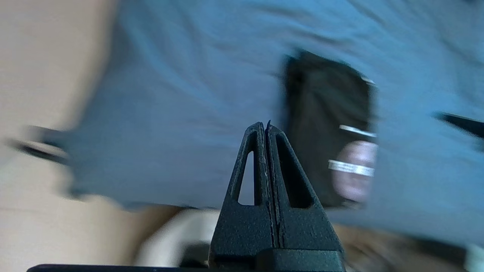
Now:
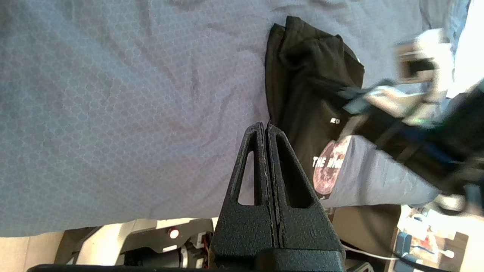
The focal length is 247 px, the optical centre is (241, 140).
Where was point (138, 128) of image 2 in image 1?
[195, 123]
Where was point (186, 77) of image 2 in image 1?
[227, 92]
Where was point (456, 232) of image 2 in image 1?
out of view
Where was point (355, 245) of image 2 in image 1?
out of view
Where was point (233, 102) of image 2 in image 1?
[261, 110]
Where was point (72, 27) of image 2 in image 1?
[162, 63]
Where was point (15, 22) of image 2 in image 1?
[137, 62]
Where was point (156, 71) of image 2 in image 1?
[207, 88]
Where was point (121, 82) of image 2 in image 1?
[186, 94]
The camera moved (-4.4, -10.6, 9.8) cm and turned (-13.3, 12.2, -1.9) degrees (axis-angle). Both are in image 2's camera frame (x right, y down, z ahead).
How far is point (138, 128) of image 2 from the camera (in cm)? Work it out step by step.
Same point in image 1: (195, 123)
Lens distortion: small
Without the rotation = (195, 123) rotated by (13.3, -12.2, 1.9) degrees = (135, 57)
Shift in y = 57 − 128 = -71 px
Pixels from centre = 57 − 140 = -83 px
Depth = (focal length × move down − pixels from centre × move ahead) / shift = (247 × (-10.6) − (-83) × 9.8) / (-71) = (-2618.2 − (-813.4)) / (-71) = -1804.8 / (-71) = 25.4 cm
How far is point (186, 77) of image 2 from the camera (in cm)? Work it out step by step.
Same point in image 1: (227, 92)
Lens distortion: small
Without the rotation = (227, 92) rotated by (13.3, -12.2, 1.9) degrees = (172, 24)
Shift in y = 24 − 77 = -53 px
Pixels from centre = 24 − 140 = -116 px
Depth = (focal length × move down − pixels from centre × move ahead) / shift = (247 × (-10.6) − (-116) × 9.8) / (-53) = (-2618.2 − (-1136.8)) / (-53) = -1481.4 / (-53) = 28.0 cm
